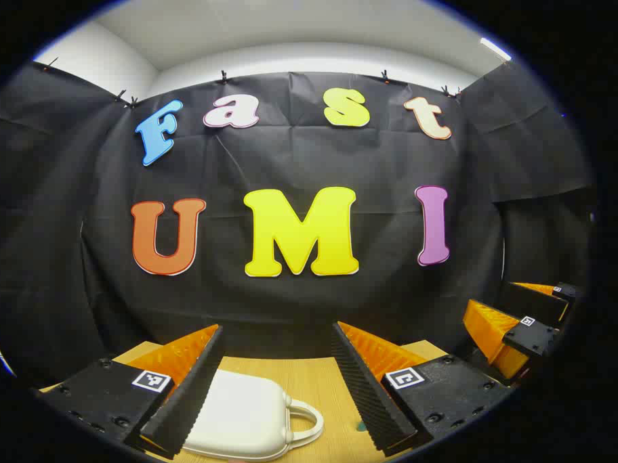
d(the wooden table @ (316, 374), the spot at pixel (353, 267)) - 0.39 metres
dist the spot at pixel (419, 144) to the spot at pixel (314, 77) - 0.55 metres
the spot at pixel (327, 212) → the spot at pixel (152, 136) length - 0.74 metres
the spot at pixel (408, 325) vs the wooden table @ (316, 374) nearer - The wooden table @ (316, 374)
the spot at pixel (216, 221) depth estimate - 0.62 metres
the spot at pixel (353, 267) camera depth - 0.65 metres
depth at the spot at pixel (327, 212) - 0.65 metres
